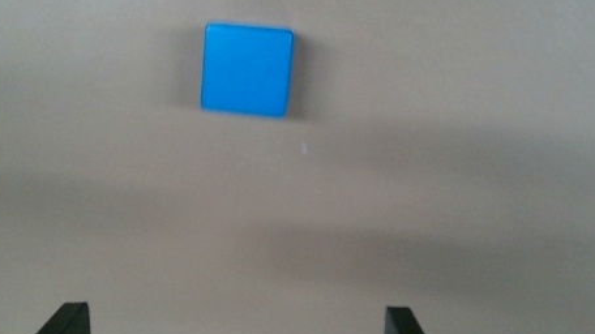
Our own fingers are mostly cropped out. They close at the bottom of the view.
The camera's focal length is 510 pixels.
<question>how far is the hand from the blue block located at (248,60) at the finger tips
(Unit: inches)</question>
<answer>6</answer>
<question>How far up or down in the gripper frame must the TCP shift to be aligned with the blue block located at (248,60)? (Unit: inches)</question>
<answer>3 up</answer>
